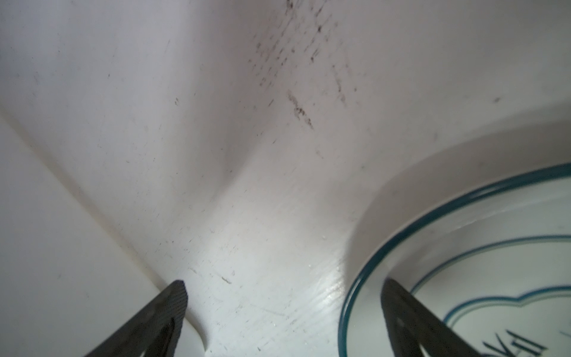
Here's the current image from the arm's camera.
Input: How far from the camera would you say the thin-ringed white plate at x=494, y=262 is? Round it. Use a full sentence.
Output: The distance between the lens and the thin-ringed white plate at x=494, y=262 is 3 inches.
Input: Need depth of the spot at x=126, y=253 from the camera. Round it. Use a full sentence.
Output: Measured from the camera, the spot at x=126, y=253 is 7 inches away.
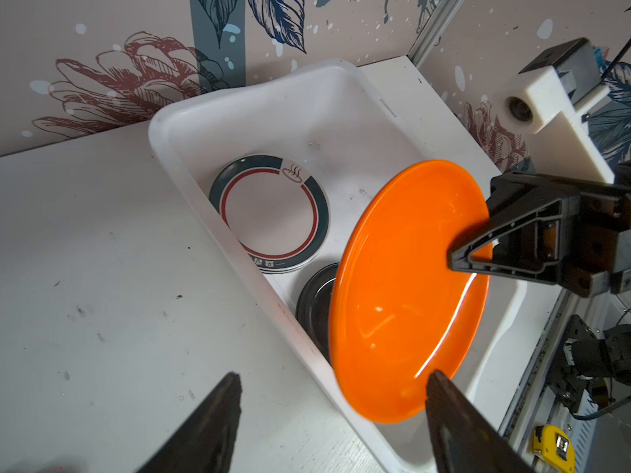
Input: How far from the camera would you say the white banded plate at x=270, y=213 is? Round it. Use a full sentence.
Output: The distance between the lens and the white banded plate at x=270, y=213 is 16 inches.
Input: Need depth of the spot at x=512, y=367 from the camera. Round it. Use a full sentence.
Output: Measured from the camera, the spot at x=512, y=367 is 19 inches away.
